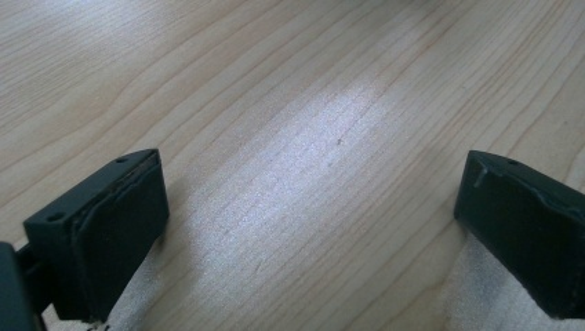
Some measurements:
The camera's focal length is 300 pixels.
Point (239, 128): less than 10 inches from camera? Yes
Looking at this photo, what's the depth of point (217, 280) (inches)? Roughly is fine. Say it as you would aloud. Three inches
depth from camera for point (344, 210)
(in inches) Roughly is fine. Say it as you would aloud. Four inches
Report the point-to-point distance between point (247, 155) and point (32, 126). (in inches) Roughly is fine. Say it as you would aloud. Three inches
